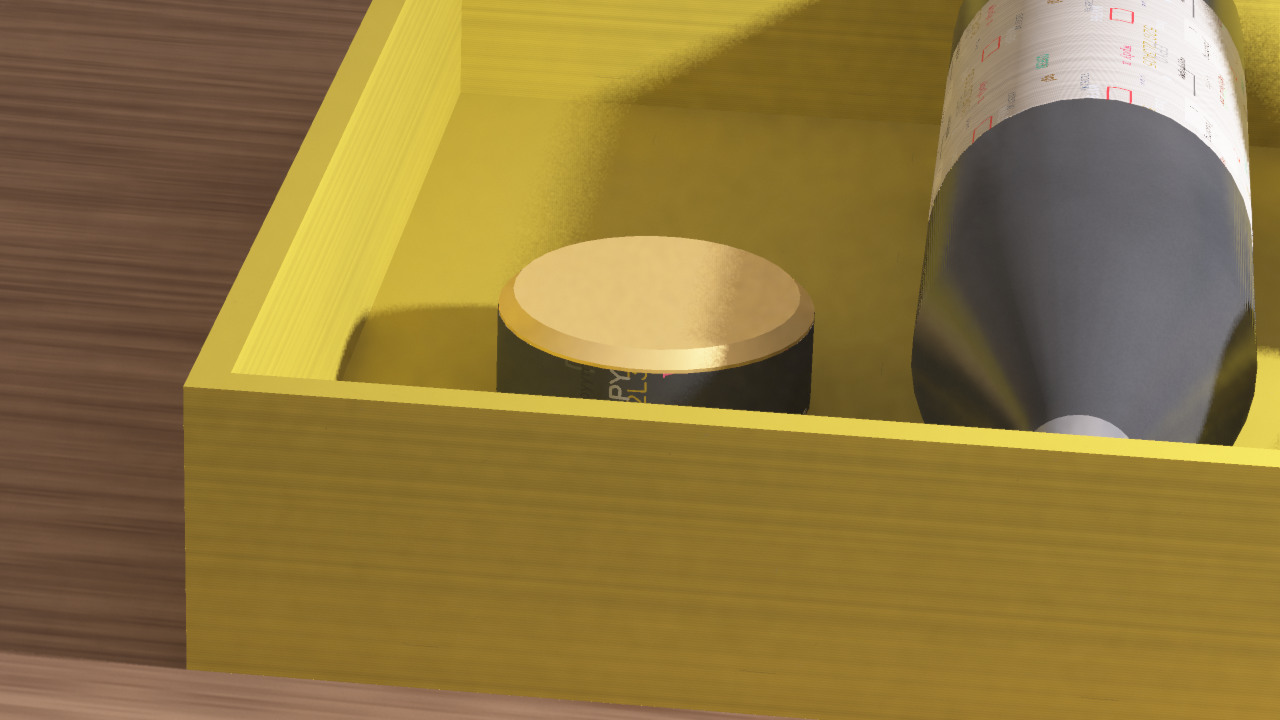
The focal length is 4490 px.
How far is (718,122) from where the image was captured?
55.75 inches

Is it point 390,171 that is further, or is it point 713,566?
point 390,171

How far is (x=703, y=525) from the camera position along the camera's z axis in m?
1.050

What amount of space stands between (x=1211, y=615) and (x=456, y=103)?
44.8 cm

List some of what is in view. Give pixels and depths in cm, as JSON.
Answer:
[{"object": "can", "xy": [657, 327], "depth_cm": 118.1}]

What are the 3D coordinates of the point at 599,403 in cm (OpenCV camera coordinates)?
(-0.9, 1.0, 104.8)

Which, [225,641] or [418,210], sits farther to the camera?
[418,210]

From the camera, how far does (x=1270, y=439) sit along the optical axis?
1212 millimetres

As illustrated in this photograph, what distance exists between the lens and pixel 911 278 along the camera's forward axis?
130.6 centimetres

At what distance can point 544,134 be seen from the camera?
1.402 m

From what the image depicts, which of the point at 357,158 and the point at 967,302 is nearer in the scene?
the point at 967,302

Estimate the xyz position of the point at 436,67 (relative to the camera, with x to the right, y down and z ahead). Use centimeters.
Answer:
(-6.2, -9.0, 137.3)

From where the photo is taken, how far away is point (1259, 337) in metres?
1.275

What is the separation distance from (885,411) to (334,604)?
21.1cm

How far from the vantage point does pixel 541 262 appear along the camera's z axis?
1.219m

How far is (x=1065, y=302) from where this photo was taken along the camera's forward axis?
110.9 centimetres

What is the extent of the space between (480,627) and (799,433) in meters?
0.093

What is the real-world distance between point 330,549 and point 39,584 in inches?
3.75
